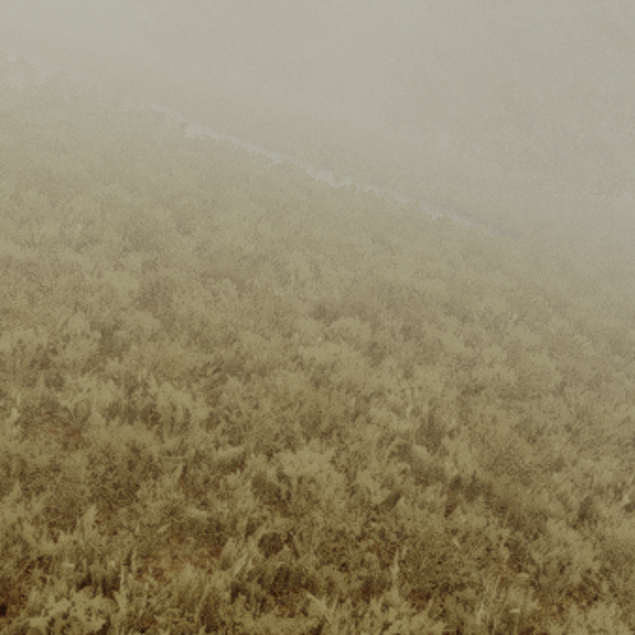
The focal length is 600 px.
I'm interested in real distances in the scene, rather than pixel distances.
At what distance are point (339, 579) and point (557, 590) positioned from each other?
1919 millimetres

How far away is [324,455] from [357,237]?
772cm

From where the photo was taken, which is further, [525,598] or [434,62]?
[434,62]

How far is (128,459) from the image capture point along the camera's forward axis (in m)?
4.73

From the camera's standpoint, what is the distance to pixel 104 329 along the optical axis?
22.2ft

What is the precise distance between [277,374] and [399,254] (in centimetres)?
601

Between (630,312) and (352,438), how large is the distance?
9.62 meters

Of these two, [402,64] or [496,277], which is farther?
[402,64]

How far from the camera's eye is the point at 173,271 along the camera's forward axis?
7.90 meters

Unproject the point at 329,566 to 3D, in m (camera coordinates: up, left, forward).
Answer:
(-1.76, -0.11, 4.51)

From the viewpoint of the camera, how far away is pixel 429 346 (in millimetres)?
8181

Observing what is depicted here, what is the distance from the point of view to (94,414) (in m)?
5.22

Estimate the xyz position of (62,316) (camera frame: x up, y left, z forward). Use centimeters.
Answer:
(4, 245, 609)

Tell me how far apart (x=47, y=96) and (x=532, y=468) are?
56.8 ft

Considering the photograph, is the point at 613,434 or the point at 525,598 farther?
the point at 613,434

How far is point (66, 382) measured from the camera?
5.56 meters

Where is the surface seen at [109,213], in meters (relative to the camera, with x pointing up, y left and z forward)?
(1.58, 3.03, 9.02)

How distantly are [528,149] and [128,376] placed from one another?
31.0m

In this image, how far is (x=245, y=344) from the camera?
22.7ft

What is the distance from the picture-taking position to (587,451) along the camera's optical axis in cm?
648

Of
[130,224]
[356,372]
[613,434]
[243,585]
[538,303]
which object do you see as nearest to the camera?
[243,585]

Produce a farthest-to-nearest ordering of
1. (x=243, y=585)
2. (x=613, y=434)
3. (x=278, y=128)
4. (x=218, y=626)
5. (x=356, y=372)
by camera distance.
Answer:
1. (x=278, y=128)
2. (x=613, y=434)
3. (x=356, y=372)
4. (x=243, y=585)
5. (x=218, y=626)
